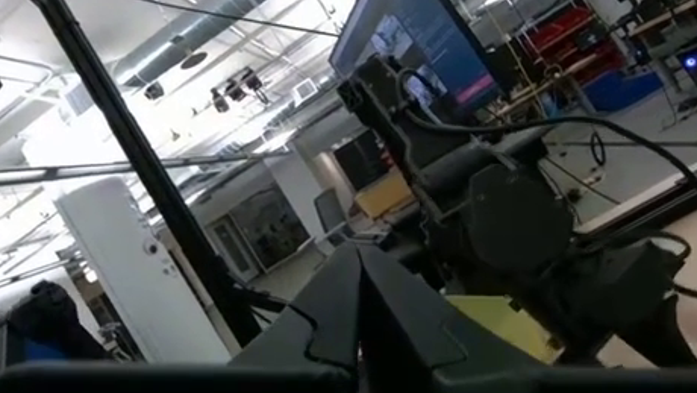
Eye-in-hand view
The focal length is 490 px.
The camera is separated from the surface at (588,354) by 0.38 metres.
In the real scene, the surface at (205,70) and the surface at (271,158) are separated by 1.14 metres, point to point.
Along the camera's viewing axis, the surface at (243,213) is 5.08 metres out.
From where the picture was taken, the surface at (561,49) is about 5.43 metres away.
